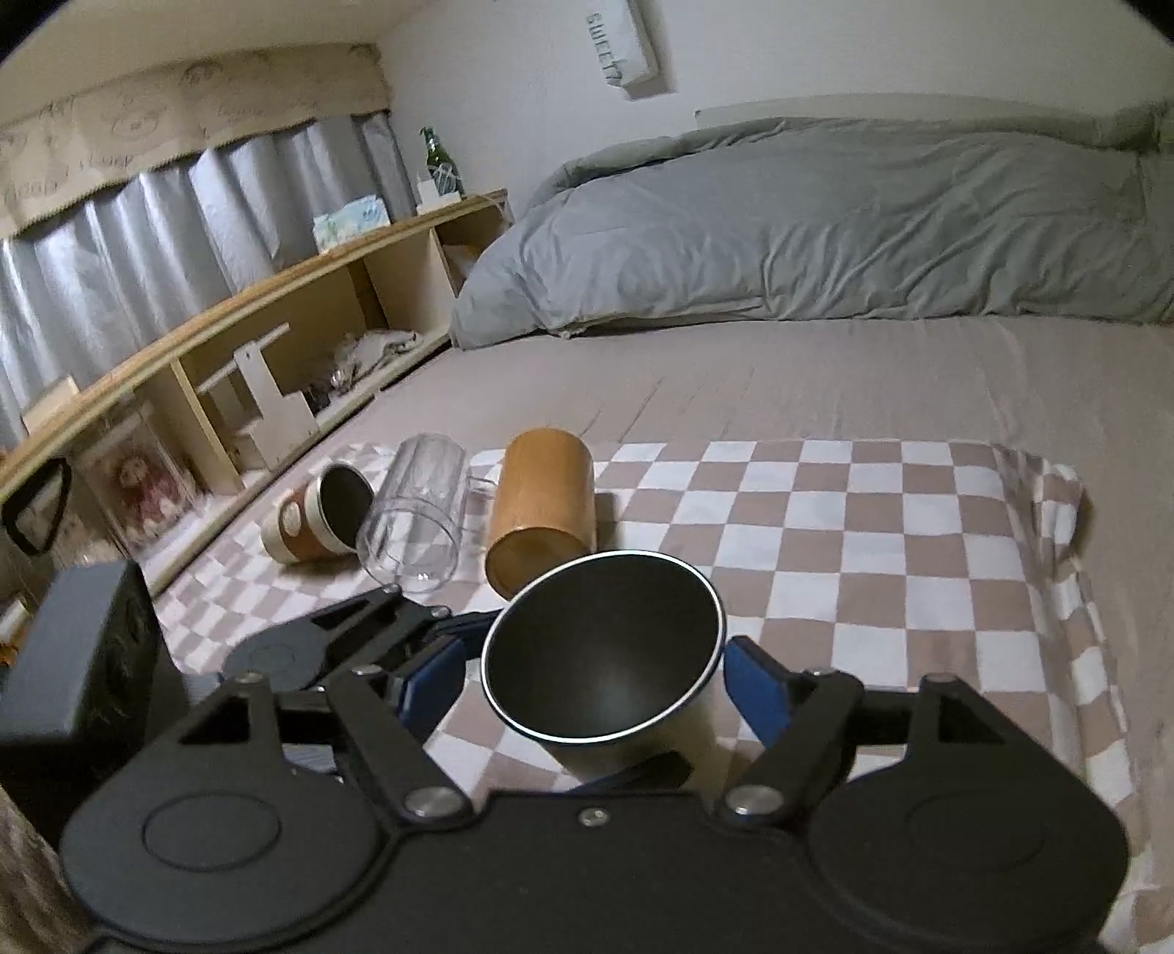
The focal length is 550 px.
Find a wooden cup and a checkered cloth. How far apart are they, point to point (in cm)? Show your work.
Wooden cup: at (540, 507), depth: about 32.2 cm
Checkered cloth: at (844, 544), depth: about 31.2 cm
Offset across the image: about 18.7 cm
Depth offset = 32.2 - 31.2 = 1.0 cm
Distance = sqrt(offset across the image^2 + depth offset^2) = sqrt(18.7^2 + 1.0^2) = 18.7 cm
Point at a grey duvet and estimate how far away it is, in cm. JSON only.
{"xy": [844, 221], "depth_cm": 78.2}
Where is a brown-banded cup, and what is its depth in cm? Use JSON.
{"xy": [323, 514], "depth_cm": 41.4}
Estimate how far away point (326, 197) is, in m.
1.136
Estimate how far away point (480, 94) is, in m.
1.142
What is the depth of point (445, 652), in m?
0.123
